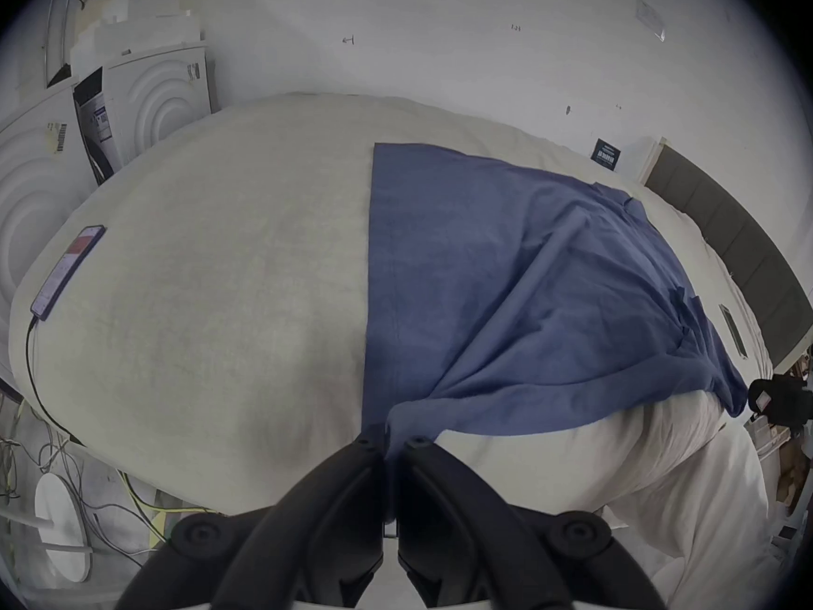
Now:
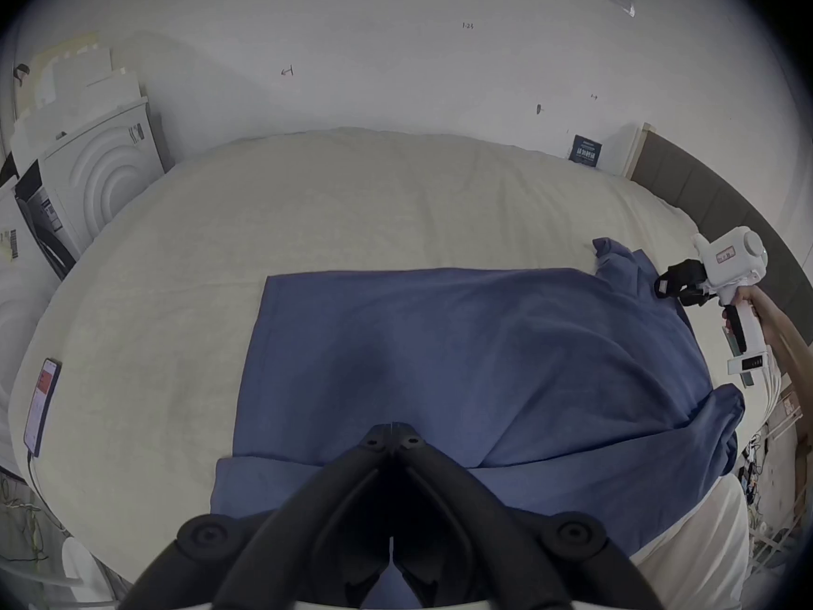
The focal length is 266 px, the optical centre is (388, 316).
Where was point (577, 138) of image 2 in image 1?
[599, 142]
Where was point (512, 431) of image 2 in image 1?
[581, 276]
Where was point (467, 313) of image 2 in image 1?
[534, 208]
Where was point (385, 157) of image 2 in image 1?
[441, 120]
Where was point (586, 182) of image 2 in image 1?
[607, 176]
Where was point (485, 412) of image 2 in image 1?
[561, 259]
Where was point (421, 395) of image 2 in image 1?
[516, 238]
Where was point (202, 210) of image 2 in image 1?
[280, 126]
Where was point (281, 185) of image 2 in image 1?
[357, 121]
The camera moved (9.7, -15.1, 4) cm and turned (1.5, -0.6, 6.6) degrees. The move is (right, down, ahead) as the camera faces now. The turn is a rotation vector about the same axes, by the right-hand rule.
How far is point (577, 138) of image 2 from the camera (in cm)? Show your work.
Same point in image 1: (599, 142)
Lens distortion: too large to triangulate
Estimated depth ~ 82.2 cm
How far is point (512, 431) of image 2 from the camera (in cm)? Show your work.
Same point in image 1: (581, 276)
Lens distortion: too large to triangulate
Estimated depth ~ 18.7 cm
